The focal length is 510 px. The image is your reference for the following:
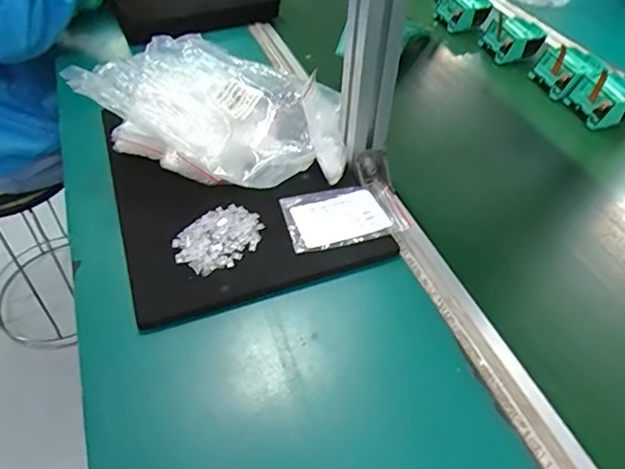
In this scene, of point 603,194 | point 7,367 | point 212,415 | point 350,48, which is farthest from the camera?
point 7,367

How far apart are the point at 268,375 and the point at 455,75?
0.621 metres

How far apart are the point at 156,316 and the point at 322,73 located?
0.553m

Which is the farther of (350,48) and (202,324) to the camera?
(350,48)

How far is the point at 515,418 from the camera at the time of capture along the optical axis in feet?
1.286

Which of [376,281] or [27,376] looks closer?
[376,281]

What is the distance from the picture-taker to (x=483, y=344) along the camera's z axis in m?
0.437

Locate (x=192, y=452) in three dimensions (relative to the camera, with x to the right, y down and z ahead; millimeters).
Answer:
(-91, 164, 384)

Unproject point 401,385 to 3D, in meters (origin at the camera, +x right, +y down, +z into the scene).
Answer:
(0.071, 0.120, 0.406)

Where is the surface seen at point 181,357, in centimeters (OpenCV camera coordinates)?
(-10.8, 10.1, 41.9)

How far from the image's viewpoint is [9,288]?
4.310ft

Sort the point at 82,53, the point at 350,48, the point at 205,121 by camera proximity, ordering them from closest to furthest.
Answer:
1. the point at 350,48
2. the point at 205,121
3. the point at 82,53

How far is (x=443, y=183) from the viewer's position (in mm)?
765

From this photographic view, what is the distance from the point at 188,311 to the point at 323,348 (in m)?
0.122

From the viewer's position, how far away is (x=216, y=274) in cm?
47.5

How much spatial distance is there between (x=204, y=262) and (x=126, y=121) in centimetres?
19.3

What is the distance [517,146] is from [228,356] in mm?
489

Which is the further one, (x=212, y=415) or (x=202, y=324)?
(x=202, y=324)

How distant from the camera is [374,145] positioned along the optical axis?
55.6 cm

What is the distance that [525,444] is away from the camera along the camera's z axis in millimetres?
379

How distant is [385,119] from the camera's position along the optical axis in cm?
54.1

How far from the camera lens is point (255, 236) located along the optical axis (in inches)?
19.84

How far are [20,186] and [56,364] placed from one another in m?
0.505
